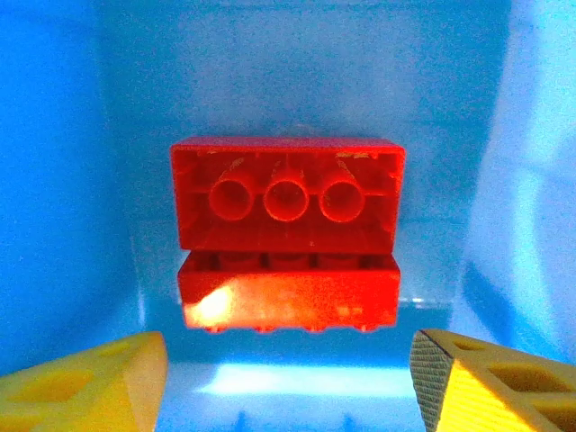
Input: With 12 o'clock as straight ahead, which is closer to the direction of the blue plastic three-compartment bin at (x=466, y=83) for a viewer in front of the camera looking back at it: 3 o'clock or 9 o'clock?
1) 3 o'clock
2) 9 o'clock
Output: 2
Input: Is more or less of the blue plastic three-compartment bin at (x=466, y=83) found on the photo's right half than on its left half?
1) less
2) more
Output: 2
